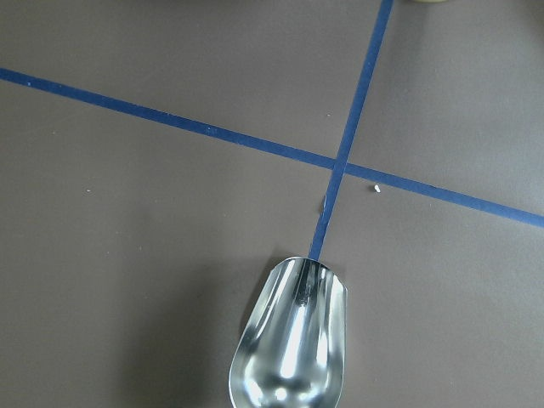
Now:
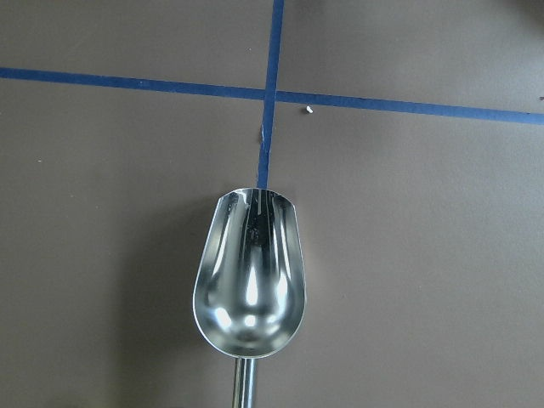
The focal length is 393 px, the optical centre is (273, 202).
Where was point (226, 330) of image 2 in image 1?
[256, 401]
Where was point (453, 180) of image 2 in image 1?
[506, 284]
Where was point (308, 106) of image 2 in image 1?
[377, 185]
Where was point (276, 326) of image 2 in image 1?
[307, 406]
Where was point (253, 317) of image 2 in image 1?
[285, 391]
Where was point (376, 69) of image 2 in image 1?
[453, 159]
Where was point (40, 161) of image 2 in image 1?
[89, 191]
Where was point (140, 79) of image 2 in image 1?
[209, 125]
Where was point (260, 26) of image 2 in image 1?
[343, 93]
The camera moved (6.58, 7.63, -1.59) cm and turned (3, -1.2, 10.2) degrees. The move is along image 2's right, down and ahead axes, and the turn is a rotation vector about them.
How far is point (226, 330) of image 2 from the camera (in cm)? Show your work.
Same point in image 1: (256, 401)
Lens distortion: small
With the camera's turn undone = (256, 401) rotated by (-3, 1.2, -10.2) degrees = (302, 427)
Shift in y = 427 - 330 = 97 px
Pixels from centre = 427 - 202 = 225 px
Depth = (focal length * move down - pixels from centre * move ahead) / shift = (393 * 7.63 - 225 * (-1.59)) / 97 = (2998.59 - (-357.75)) / 97 = 3356.34 / 97 = 34.6 cm
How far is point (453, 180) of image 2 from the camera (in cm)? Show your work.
Same point in image 1: (506, 284)
Lens distortion: small
With the camera's turn undone = (506, 284) rotated by (-3, 1.2, -10.2) degrees = (533, 262)
Shift in y = 262 - 180 = 82 px
Pixels from centre = 262 - 202 = 60 px
Depth = (focal length * move down - pixels from centre * move ahead) / shift = (393 * 7.63 - 60 * (-1.59)) / 82 = (2998.59 - (-95.4)) / 82 = 3093.99 / 82 = 37.7 cm
